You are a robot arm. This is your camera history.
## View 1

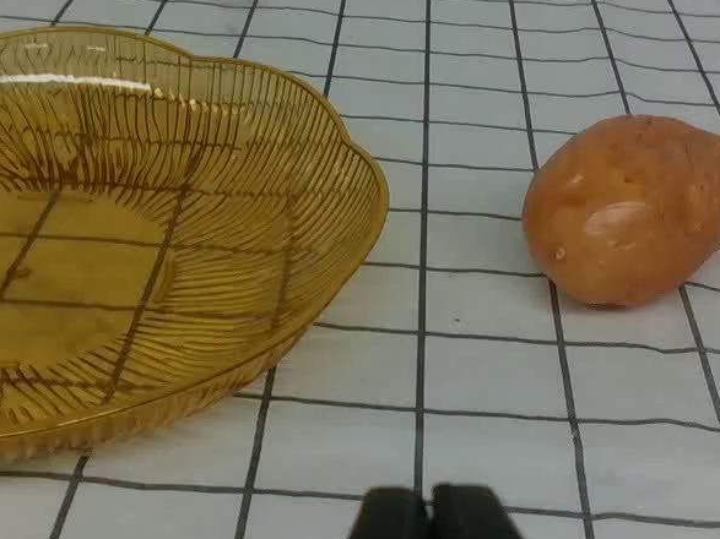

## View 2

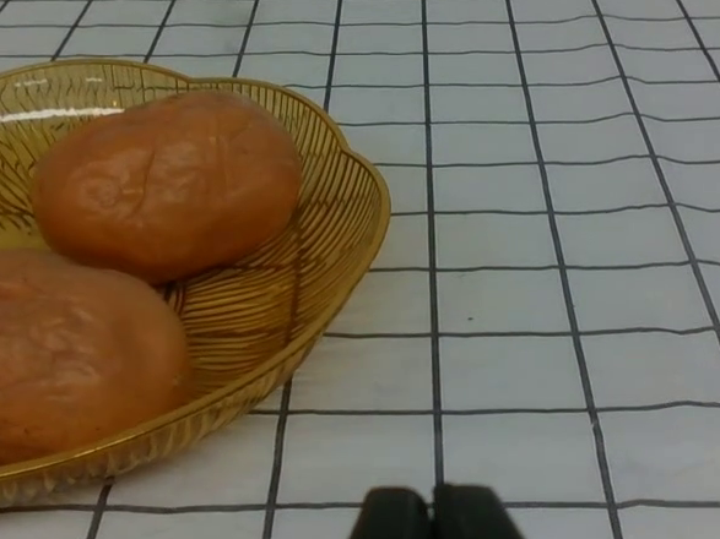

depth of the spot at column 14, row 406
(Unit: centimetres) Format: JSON {"estimate_cm": 29.3}
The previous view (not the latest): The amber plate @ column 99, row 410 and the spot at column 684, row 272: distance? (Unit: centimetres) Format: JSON {"estimate_cm": 20.9}
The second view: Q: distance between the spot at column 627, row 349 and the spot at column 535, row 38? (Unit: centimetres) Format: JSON {"estimate_cm": 25.5}
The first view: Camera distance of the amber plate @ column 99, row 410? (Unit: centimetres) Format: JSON {"estimate_cm": 28.9}
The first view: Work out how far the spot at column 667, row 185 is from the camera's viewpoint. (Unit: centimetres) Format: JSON {"estimate_cm": 36.8}
